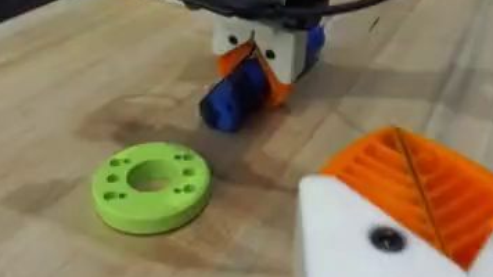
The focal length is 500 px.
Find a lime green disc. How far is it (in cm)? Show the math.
Location: (151, 180)
Edges: (93, 188), (208, 188)
Apparent size = 208 − 93 = 115 px
True size ≈ 8.5 cm
Depth = focal length × true size / apparent size = 500 × 8.5 / 115 = 37.0 cm
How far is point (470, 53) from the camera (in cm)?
62.4
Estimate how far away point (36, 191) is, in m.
0.400
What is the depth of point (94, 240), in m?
0.362
